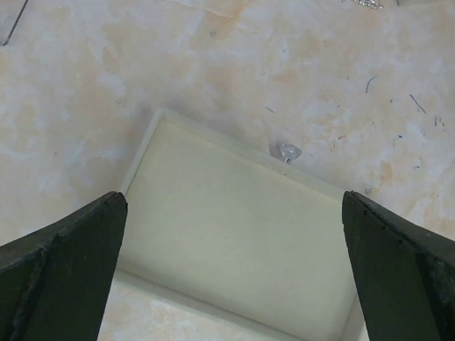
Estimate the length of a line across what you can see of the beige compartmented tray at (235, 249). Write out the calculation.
Actual span ≈ 13.8 cm
Edge pixels: (218, 318), (281, 161)
Apparent span = sqrt((281 - 218)^2 + (318 - 161)^2) = 169 px
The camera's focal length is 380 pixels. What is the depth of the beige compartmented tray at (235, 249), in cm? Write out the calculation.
Depth = focal length * actual span / apparent span = 380 * 13.8 / 169 = 31.0 cm
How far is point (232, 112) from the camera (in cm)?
32.8
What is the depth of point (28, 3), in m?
0.30
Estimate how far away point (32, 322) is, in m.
0.08
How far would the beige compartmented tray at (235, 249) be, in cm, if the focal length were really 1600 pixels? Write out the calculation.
Depth = focal length * actual span / apparent span = 1600 * 13.8 / 169 = 130.7 cm
